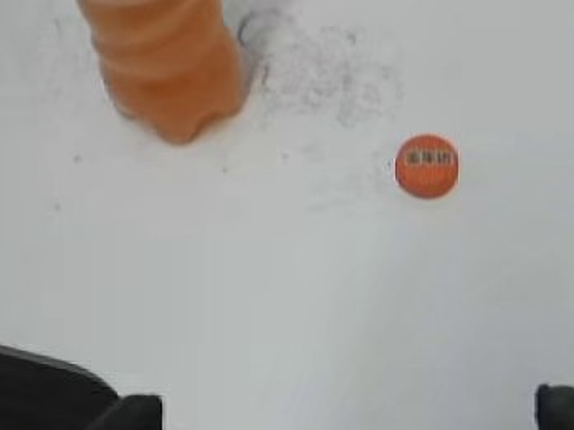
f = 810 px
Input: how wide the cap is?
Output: About 1.1in
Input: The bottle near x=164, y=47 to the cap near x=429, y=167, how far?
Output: About 4.9in
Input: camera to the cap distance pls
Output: About 14.3in
